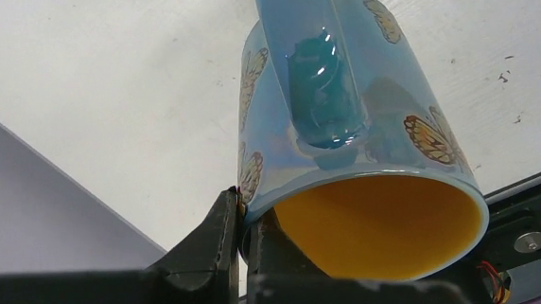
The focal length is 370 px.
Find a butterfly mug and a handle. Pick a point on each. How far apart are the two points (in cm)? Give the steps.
Butterfly mug: at (350, 149), depth: about 10.3 cm
Handle: at (302, 27), depth: about 9.1 cm
Offset across the image: about 3.3 cm
Depth offset = 10.3 - 9.1 = 1.2 cm
Total distance = sqrt(offset across the image^2 + depth offset^2) = sqrt(3.3^2 + 1.2^2) = 3.5 cm
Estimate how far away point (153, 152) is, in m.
0.340
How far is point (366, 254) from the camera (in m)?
0.156
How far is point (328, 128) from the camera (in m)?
0.101
